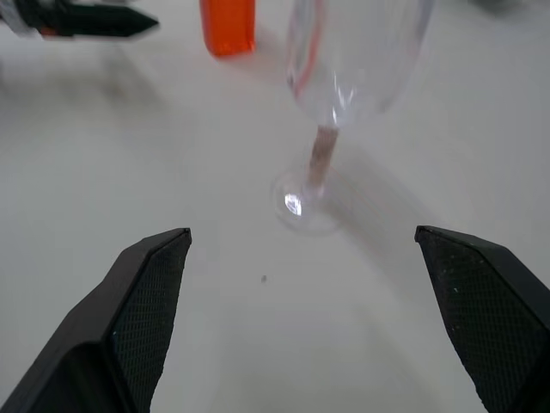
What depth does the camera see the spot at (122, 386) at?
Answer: ~6.1cm
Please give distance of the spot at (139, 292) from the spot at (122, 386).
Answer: ~1.7cm
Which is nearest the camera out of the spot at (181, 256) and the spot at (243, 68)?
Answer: the spot at (181, 256)
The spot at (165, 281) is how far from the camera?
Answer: ~8.1cm
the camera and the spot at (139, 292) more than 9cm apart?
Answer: nope
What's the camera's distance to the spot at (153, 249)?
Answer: ~7.8cm
